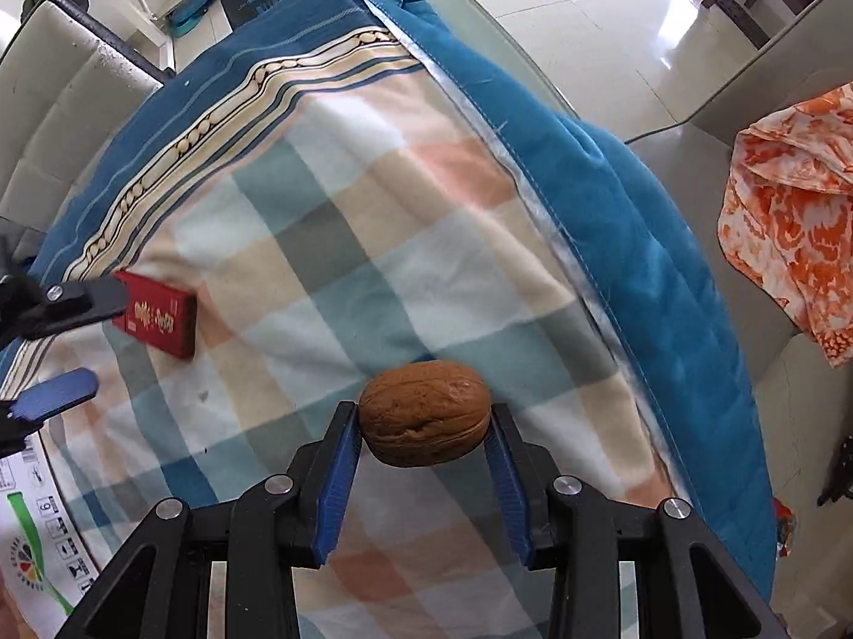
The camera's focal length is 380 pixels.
- the walnut width, estimated: 38 millimeters
- measured depth of the walnut: 101 millimeters
